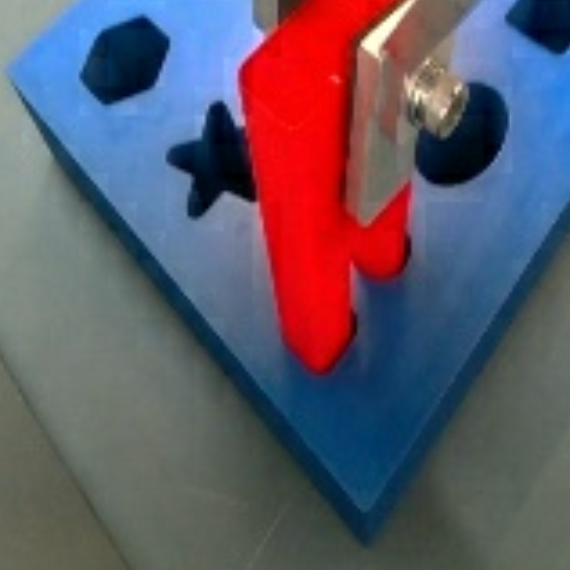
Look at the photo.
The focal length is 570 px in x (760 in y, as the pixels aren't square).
> Is point (106, 355) less than 0.33 meters out from the lens? Yes or no?
yes
> For this image, determine the depth of point (254, 358). Tell me briefly.
I'd estimate 0.200 meters.
> How long would a straight line from point (351, 405) to point (106, 355) be? Tell me briefly.
About 0.129 meters, straight-line.
> Is point (113, 312) or is point (351, 405) the farther one from the camera? Tell me briefly.
Point (113, 312), it's more distant.
> is point (380, 265) closer than 0.39 meters to the camera
Yes or no?
yes
> Give me the range from the camera to point (214, 420). Tell me briefly.
Its depth is about 0.245 meters.
> From this vantage point, how far off is point (102, 275)? Tell me briefly.
Somewhere near 0.280 meters.
